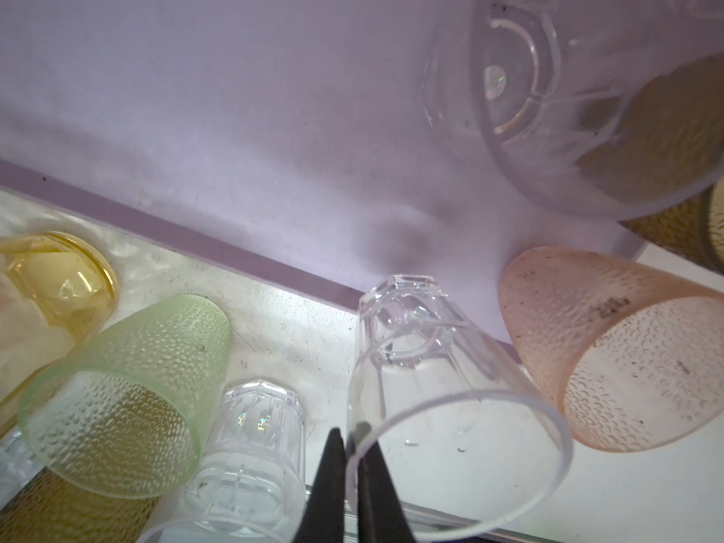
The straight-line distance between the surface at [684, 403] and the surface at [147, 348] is 23.4 cm.
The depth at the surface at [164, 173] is 15.6 cm.
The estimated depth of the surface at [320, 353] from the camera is 21.1 cm.
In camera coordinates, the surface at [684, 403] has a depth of 13.6 cm.
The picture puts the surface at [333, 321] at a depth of 20.1 cm.
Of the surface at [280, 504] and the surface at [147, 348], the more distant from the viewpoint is the surface at [280, 504].
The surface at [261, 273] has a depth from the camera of 17.1 cm.
